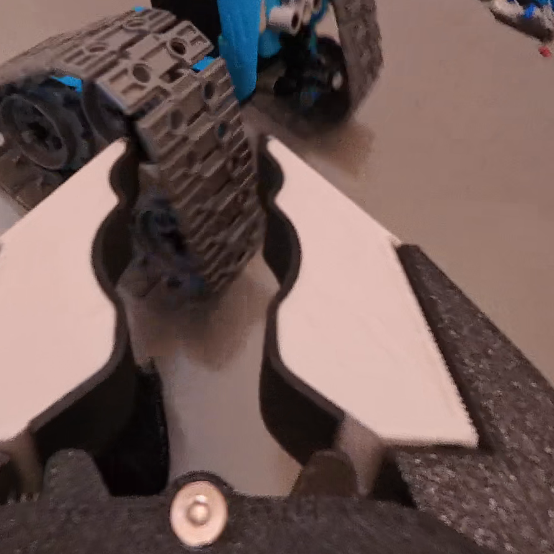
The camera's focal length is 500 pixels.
[request] How far is the spot at pixel (282, 246) from where the picture was taken in cm?
[reply] 10.3 centimetres.
[request] How far is the spot at pixel (210, 300) from where the picture was taken in cm?
[reply] 19.1 centimetres.
[request] How far is the spot at pixel (226, 83) from where the picture was taken in cm?
[reply] 13.6 centimetres.
[request] How far is the spot at pixel (441, 236) from where the picture was taken in cm?
[reply] 25.4 centimetres.
[request] How far is the spot at pixel (211, 190) from where the picture was taken in cm?
[reply] 14.2 centimetres.
[request] How far is the spot at pixel (489, 425) from where the picture was taken in cm?
[reply] 7.3 centimetres.
